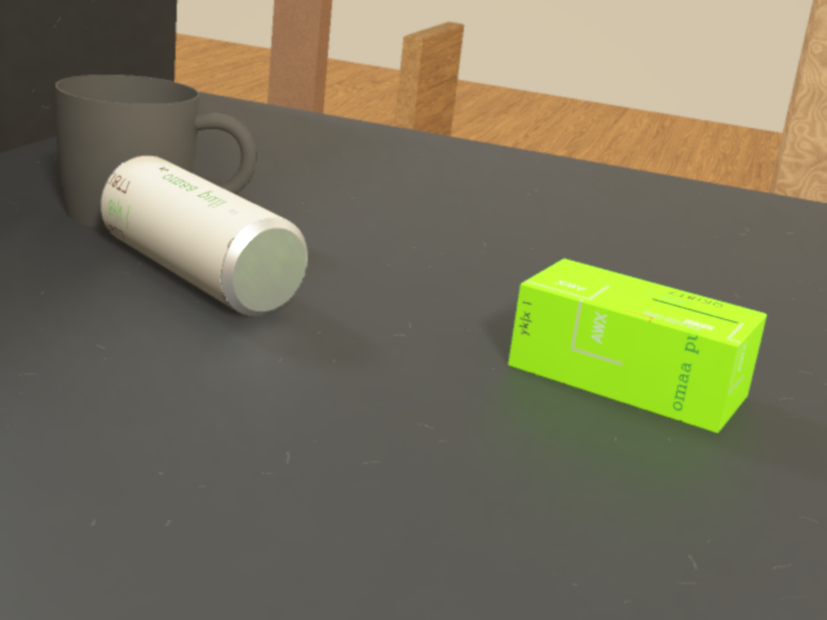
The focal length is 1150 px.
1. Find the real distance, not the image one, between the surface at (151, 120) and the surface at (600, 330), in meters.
0.301m
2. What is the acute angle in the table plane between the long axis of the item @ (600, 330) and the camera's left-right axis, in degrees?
30°
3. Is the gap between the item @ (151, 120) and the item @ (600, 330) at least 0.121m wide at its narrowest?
yep
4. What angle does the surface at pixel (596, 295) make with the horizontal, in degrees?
0°
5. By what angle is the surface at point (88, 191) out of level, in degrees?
83°
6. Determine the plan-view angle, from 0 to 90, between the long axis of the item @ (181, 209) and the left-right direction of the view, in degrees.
48°
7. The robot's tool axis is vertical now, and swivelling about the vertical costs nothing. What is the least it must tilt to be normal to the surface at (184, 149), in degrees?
87°
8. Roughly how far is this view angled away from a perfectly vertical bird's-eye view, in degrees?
69°
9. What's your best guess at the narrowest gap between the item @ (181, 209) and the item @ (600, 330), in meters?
0.116m
